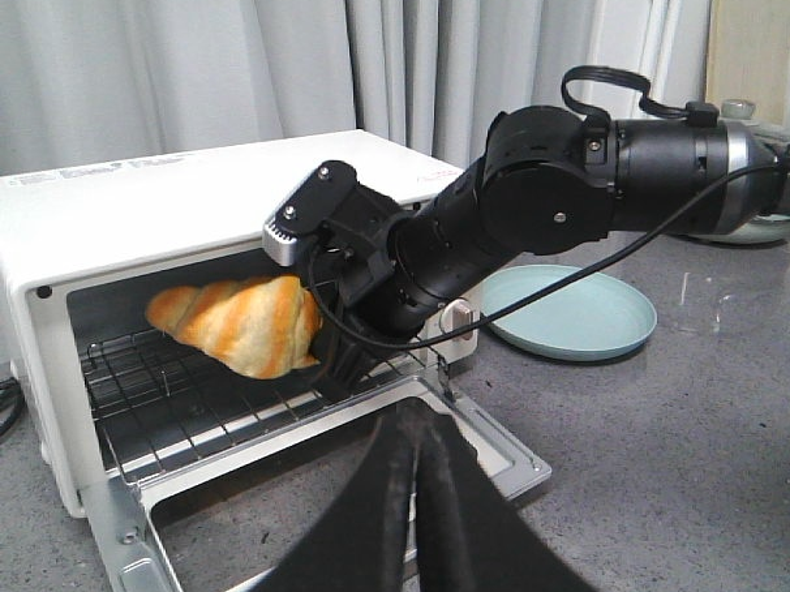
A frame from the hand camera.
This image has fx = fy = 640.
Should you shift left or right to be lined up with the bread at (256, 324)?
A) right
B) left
B
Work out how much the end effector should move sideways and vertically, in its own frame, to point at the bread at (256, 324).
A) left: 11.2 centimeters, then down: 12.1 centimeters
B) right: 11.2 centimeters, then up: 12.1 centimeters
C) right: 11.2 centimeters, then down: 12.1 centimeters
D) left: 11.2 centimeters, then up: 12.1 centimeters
A
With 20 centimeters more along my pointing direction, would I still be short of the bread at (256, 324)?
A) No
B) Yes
B
